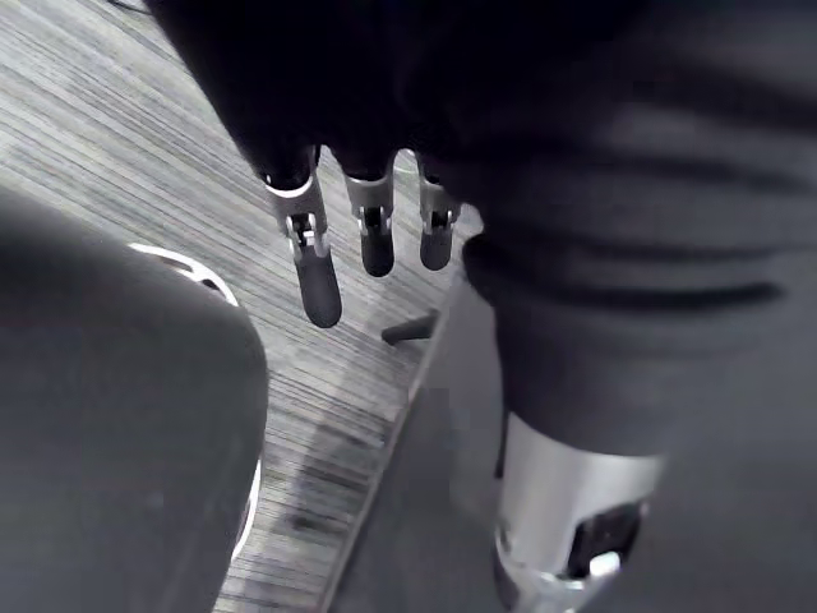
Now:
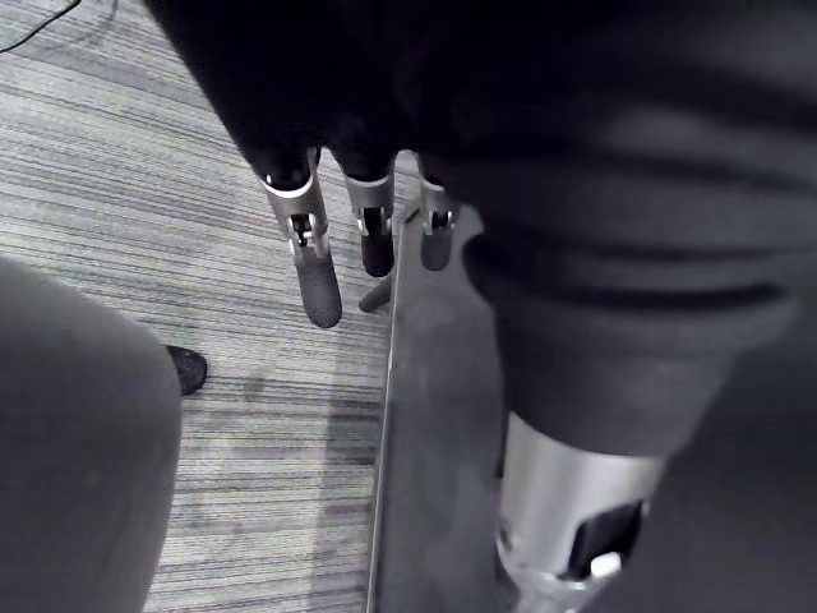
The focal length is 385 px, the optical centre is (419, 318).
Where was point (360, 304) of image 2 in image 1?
[382, 334]
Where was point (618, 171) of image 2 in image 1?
on the gripper
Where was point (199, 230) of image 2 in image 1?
[267, 221]
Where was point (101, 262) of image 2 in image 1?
[173, 219]
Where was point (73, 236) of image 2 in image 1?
[157, 189]
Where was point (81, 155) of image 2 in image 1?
[191, 124]
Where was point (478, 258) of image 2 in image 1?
on the gripper
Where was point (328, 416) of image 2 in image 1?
[318, 426]
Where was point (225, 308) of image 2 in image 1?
[263, 295]
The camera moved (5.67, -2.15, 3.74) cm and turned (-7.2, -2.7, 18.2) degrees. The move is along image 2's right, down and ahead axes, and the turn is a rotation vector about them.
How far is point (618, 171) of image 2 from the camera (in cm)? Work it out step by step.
Same point in image 1: it moves with the camera, so can't triangulate
Depth by eye ≈ 4.8 cm
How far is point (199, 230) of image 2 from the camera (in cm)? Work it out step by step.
Same point in image 1: (267, 221)
Lens distortion: small
Without the rotation = (267, 221) rotated by (7.2, 2.7, -18.2) degrees = (252, 222)
Disparity in x = 252 - 199 = 53 px
Pixels from centre = 252 - 419 = -167 px
Depth = (focal length · move right - pixels from centre · move ahead) / disparity = (385 · 5.67 - (-167) · 3.74) / 53 = (2182.95 - (-624.58)) / 53 = 2807.53 / 53 = 53.0 cm
